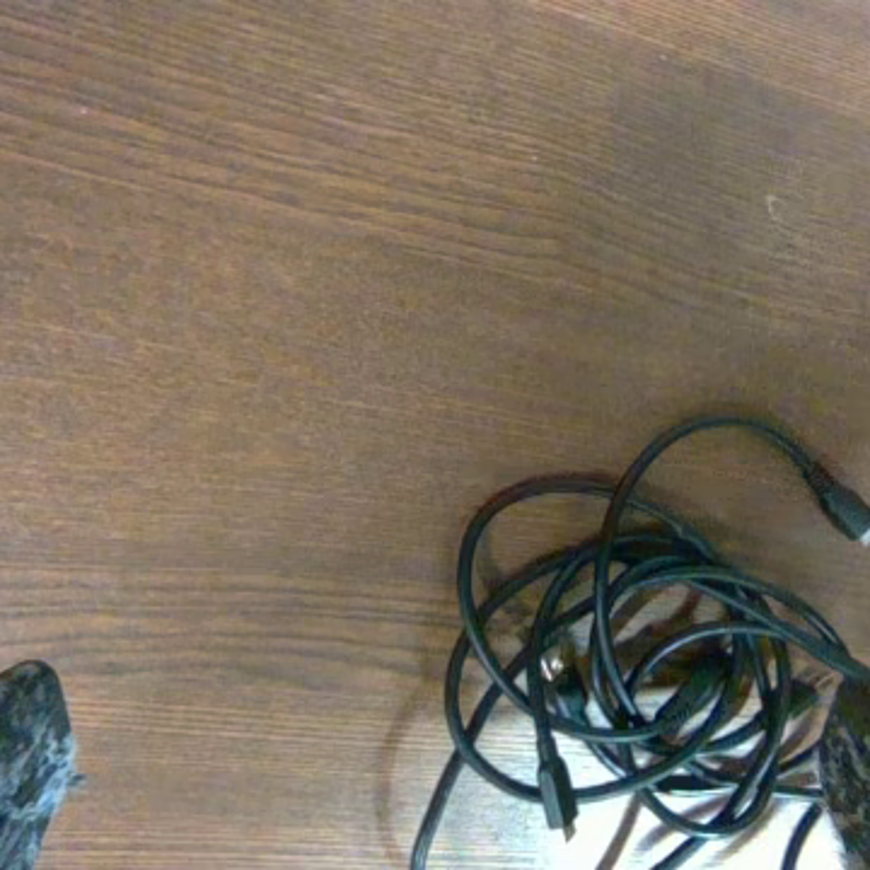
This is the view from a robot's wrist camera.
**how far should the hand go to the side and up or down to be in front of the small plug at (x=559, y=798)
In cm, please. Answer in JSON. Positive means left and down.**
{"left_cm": -3.6, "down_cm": 16.8}

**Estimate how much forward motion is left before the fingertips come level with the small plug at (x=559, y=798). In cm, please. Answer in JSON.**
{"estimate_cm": 12.4}

